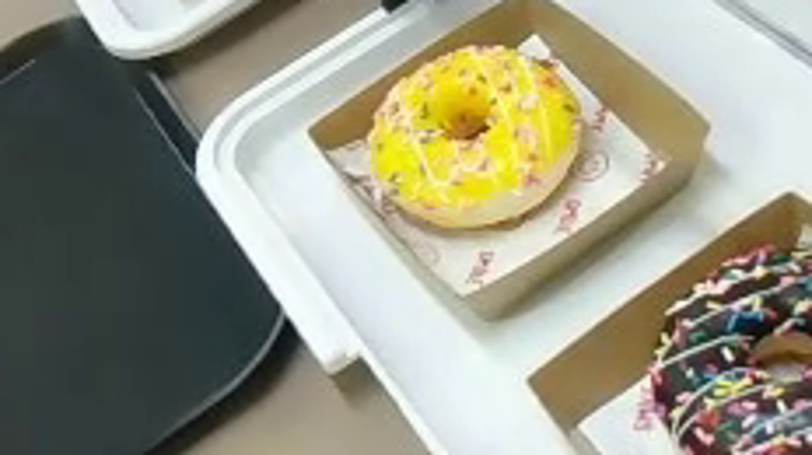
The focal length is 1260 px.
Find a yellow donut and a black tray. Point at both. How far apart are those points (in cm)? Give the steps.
Yellow donut: at (477, 131), depth: about 56.8 cm
Black tray: at (12, 299), depth: about 60.9 cm
Difference across the image: about 25.2 cm
Depth difference = 60.9 - 56.8 = 4.1 cm
Total distance = sqrt(difference across the image^2 + depth difference^2) = sqrt(25.2^2 + 4.1^2) = 25.5 cm
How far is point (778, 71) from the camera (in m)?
0.566
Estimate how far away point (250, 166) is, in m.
0.603
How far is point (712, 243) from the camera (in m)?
0.470
